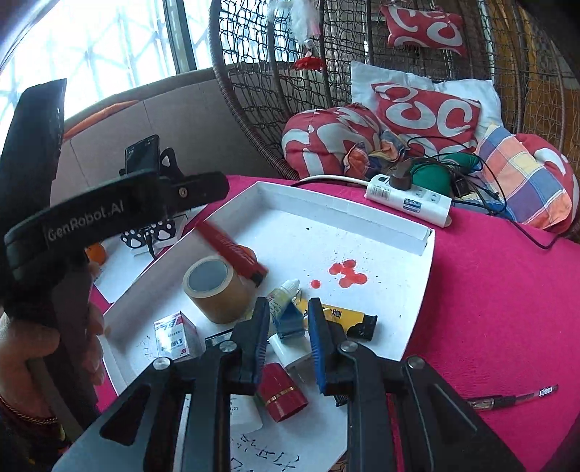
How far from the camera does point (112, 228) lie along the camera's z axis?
0.066 metres

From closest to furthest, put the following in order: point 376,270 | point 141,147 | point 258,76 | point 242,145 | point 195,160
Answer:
point 376,270 → point 141,147 → point 258,76 → point 195,160 → point 242,145

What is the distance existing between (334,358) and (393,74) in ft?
2.966

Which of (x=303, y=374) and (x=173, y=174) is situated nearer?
(x=303, y=374)

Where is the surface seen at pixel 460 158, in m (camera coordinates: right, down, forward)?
(0.449, -0.224, 0.418)

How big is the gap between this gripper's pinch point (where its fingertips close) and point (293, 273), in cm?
11.3

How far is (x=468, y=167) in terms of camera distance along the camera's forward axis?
1.332 feet

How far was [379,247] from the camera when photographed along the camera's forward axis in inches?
9.71

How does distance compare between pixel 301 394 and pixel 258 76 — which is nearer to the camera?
pixel 301 394

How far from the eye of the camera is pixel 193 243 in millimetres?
266

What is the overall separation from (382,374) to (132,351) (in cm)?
25.5

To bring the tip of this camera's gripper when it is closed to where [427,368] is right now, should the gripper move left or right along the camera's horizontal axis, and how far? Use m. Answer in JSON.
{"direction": "right", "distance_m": 0.049}

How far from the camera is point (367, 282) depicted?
0.710 ft

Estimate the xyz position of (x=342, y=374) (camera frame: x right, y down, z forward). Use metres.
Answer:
(0.020, 0.046, 0.068)

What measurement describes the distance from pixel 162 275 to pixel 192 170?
404 mm

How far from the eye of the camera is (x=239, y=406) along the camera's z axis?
0.117 m

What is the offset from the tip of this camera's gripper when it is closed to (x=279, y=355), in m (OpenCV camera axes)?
(-0.007, 0.047, 0.026)

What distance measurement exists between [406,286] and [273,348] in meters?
0.144

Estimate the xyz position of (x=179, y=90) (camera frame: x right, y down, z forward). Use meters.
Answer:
(-0.283, -0.406, 0.433)

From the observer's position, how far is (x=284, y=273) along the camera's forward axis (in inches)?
9.58

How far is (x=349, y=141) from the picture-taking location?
392 mm

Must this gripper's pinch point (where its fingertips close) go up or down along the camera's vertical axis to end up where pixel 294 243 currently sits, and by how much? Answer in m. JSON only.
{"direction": "up", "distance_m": 0.039}

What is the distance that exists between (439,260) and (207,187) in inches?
9.84

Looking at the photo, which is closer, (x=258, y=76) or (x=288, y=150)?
(x=288, y=150)

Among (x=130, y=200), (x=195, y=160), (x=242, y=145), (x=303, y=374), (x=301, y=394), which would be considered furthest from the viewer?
(x=242, y=145)

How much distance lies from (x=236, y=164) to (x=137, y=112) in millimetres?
374

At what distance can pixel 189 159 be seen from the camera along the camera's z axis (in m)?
0.528
